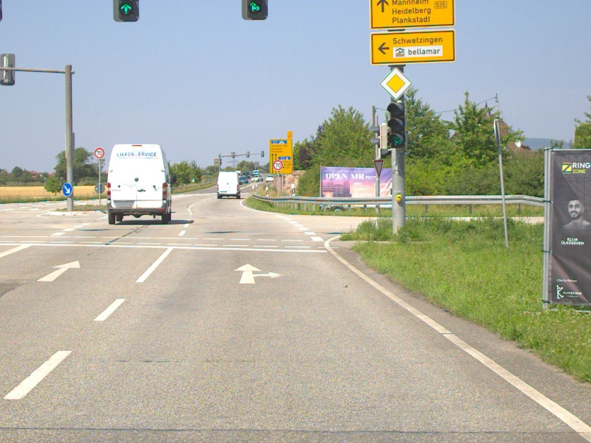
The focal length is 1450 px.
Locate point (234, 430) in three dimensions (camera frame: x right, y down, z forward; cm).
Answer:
(-38, 129, 904)

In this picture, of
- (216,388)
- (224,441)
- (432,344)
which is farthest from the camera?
(432,344)

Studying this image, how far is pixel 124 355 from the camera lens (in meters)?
12.9

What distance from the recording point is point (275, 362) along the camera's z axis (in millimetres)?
12453

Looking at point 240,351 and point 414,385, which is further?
point 240,351

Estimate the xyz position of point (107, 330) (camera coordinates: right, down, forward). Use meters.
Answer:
(-1.94, 1.13, 14.98)

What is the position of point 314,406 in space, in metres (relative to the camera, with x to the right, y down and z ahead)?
(0.14, 1.28, 10.06)

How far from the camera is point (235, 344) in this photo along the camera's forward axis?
13.9 m

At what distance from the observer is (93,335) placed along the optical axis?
47.4 feet

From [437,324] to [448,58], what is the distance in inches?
797

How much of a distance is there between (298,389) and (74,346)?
3388mm

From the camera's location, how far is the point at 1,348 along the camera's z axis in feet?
43.7

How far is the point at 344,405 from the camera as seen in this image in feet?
33.0

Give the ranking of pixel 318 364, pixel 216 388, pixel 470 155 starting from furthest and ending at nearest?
pixel 470 155 > pixel 318 364 > pixel 216 388

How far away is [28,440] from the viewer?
859cm

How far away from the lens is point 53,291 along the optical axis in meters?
19.9

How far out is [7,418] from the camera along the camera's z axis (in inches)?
372

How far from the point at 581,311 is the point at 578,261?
3.88 feet

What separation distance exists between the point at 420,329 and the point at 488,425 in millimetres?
6195

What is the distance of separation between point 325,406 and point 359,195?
2190 inches

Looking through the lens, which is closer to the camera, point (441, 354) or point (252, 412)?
point (252, 412)

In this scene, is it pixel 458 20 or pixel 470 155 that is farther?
pixel 470 155

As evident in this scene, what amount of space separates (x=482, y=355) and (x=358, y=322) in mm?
3204
